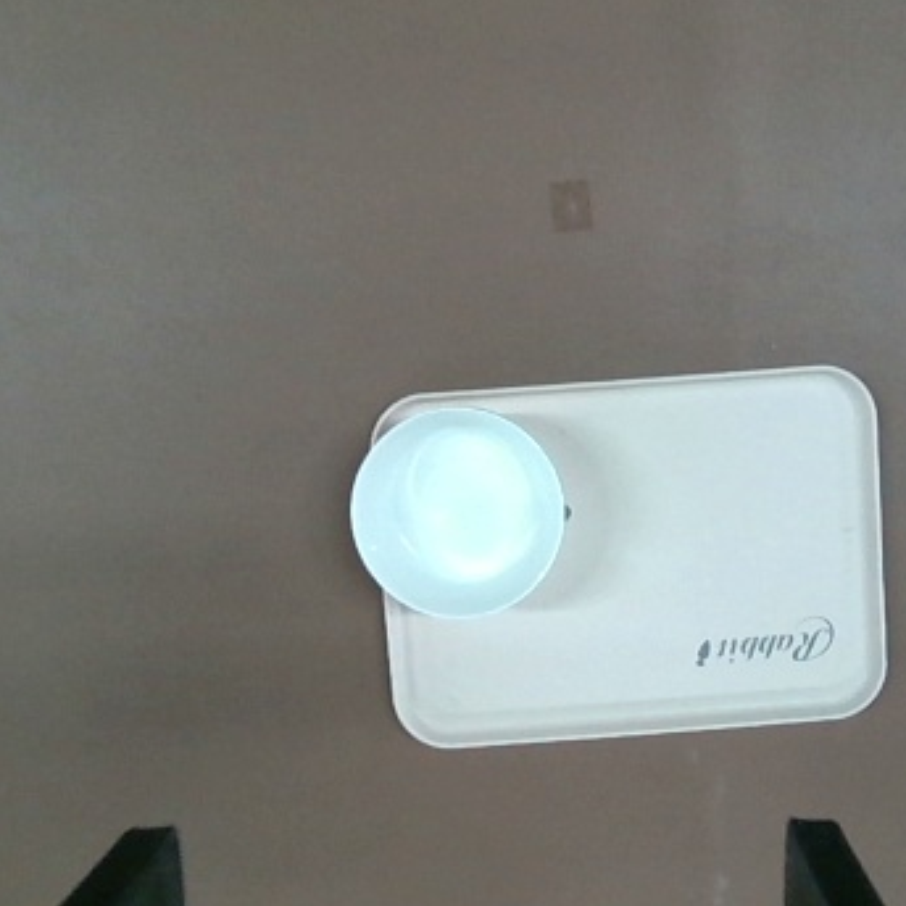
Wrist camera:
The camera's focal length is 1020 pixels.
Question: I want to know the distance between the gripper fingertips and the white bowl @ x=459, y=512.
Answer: 44.3 cm

